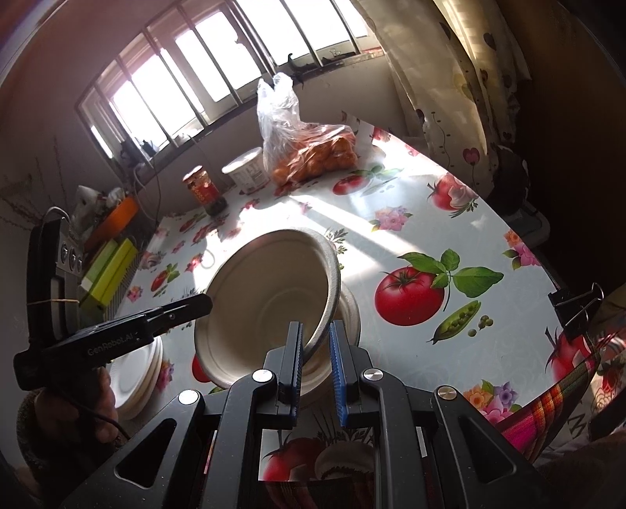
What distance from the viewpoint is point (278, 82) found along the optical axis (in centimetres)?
35.9

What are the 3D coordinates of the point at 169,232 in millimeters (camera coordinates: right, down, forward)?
(-489, -114, 712)

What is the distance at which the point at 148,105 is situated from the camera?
55.3cm

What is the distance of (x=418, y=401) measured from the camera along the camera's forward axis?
0.07m

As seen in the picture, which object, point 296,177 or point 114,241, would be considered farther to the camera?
point 114,241

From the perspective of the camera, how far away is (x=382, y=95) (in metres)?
0.61

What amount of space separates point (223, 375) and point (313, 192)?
0.37 m

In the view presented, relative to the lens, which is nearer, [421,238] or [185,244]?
[421,238]

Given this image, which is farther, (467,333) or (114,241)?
(114,241)

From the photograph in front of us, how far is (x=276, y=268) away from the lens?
0.20 meters

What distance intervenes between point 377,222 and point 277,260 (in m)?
0.17

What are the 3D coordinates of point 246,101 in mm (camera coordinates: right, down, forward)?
(-212, -530, 622)

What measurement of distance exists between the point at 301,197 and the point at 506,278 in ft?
1.24

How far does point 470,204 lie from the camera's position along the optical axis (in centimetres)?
24.3

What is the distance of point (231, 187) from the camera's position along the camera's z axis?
0.73m

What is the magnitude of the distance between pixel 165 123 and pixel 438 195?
876 millimetres

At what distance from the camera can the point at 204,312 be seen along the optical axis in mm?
177

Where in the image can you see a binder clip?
[575,309]
